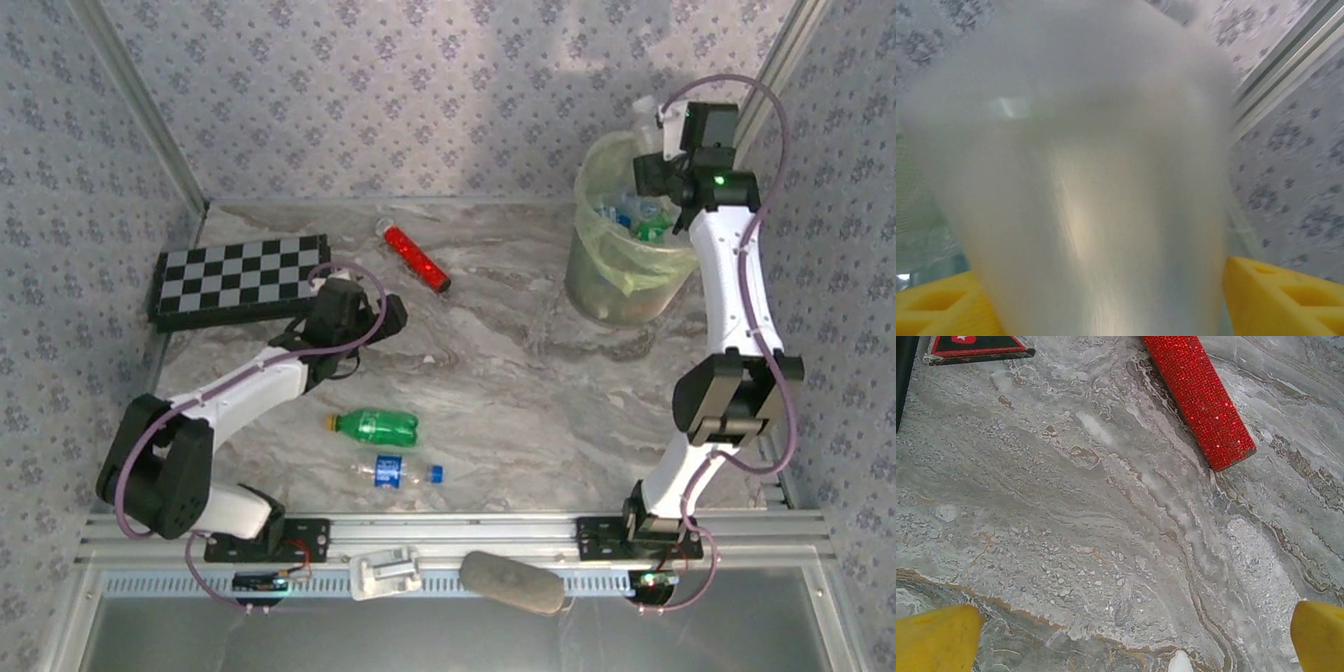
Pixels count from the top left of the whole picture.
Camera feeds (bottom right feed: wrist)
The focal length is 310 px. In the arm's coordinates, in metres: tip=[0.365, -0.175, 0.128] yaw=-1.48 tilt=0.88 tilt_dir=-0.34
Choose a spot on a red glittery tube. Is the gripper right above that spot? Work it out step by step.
Red glittery tube: at (1193, 383)
Going straight down, the gripper lands at: (1049, 615)
Gap right in the picture ≈ 0.089 m
Gap up in the picture ≈ 0.171 m
Picture right, in the arm's axes = (cos(yaw), sin(yaw)) = (cos(-1.48), sin(-1.48)) = (0.091, -0.996)
Picture up, in the arm's axes = (-sin(yaw), cos(yaw)) = (0.996, 0.091)
Move = gap right · picture right + gap up · picture up = 0.089 · (0.091, -0.996) + 0.171 · (0.996, 0.091) = (0.178, -0.073) m
Target = tip + move = (0.365, -0.175) + (0.178, -0.073) = (0.543, -0.248) m
Length of the move = √(0.178² + (-0.073)²) = 0.192 m
Lined up (within 0.02 m)? 0.192 ≥ 0.02, so no
